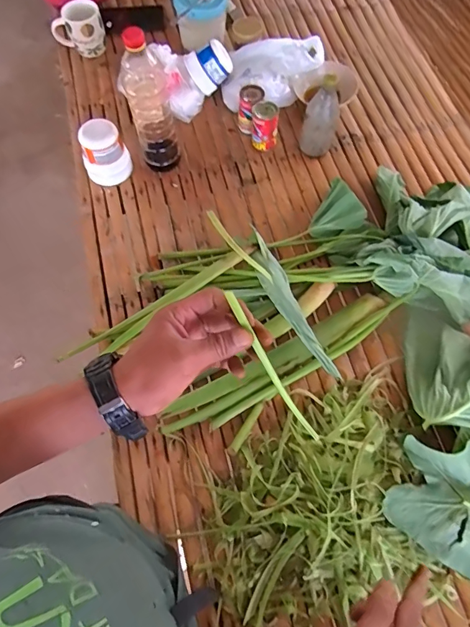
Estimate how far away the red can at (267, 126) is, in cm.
87.9
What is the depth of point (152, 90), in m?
0.754
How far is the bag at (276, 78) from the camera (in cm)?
93.3
